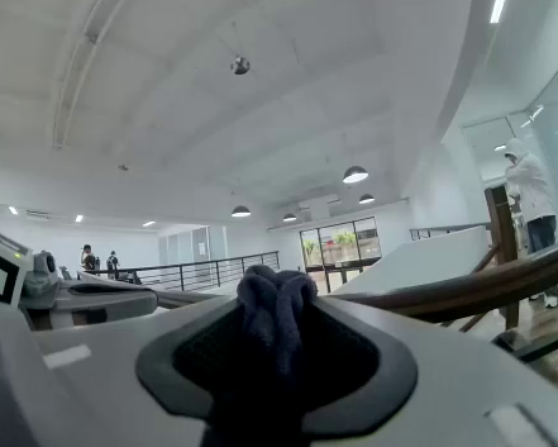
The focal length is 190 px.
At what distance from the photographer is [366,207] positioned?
6.304 meters

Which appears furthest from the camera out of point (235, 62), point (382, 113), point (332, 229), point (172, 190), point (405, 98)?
point (332, 229)

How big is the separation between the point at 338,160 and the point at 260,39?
397.6 centimetres

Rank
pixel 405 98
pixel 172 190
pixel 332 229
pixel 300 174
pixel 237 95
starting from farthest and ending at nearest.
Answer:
pixel 332 229, pixel 300 174, pixel 172 190, pixel 237 95, pixel 405 98

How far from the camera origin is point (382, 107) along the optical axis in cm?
316.7

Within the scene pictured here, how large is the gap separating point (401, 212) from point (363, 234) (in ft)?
5.041

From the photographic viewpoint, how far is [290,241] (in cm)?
749.7

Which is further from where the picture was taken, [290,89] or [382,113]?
[382,113]

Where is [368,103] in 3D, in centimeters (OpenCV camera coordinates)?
(176.3, -230.8, 307.6)

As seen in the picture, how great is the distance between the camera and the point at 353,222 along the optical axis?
258.84 inches

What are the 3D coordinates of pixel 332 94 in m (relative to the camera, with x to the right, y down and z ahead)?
(0.947, -2.262, 2.855)

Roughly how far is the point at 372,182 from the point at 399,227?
1794 millimetres

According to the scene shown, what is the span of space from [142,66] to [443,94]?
3.544 meters

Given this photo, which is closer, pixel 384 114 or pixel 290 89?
pixel 290 89

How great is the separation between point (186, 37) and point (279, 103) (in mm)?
1828

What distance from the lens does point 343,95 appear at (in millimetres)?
2882

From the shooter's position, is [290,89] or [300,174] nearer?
[290,89]

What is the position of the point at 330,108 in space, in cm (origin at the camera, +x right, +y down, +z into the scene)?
(100.4, -219.4, 319.9)

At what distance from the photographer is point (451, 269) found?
1.307 meters

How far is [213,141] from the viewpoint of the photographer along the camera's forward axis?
12.289ft

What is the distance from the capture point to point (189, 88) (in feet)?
7.709

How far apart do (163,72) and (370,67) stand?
3147mm

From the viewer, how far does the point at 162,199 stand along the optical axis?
445.4 cm
